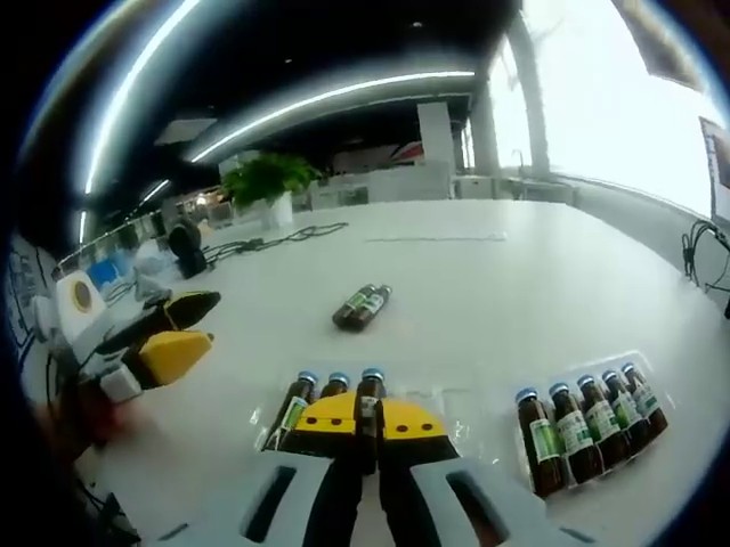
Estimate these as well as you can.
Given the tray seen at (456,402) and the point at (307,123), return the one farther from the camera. the point at (307,123)
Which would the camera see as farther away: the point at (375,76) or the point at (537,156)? the point at (375,76)
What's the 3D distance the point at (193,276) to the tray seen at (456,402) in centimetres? about 64 centimeters
